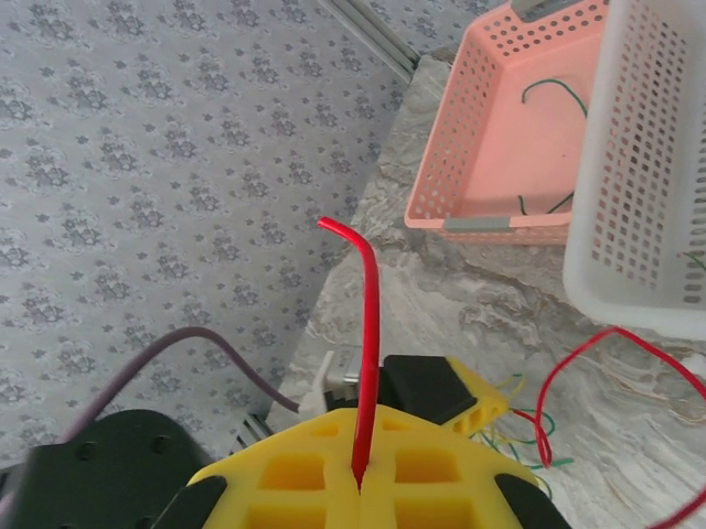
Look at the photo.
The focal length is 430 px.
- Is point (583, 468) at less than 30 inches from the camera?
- yes
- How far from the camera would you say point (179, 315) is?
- 26.7 inches
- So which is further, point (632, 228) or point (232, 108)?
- point (232, 108)
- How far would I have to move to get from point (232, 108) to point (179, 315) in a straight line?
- 13.3 inches
